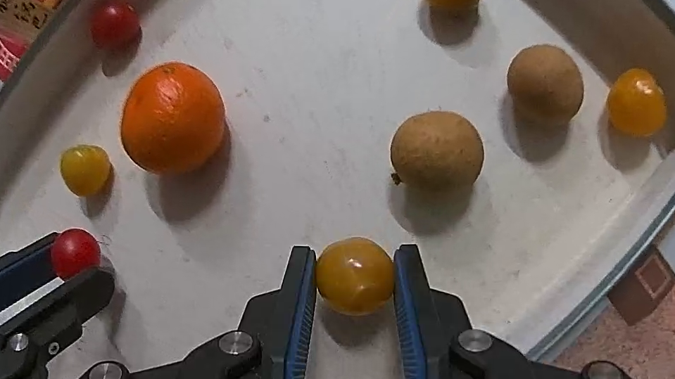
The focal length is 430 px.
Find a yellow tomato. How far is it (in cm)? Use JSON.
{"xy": [352, 269], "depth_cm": 11.6}
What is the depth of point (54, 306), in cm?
11.4
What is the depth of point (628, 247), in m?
0.098
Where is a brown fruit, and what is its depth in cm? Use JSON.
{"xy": [544, 79], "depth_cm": 11.6}
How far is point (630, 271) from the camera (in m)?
0.123
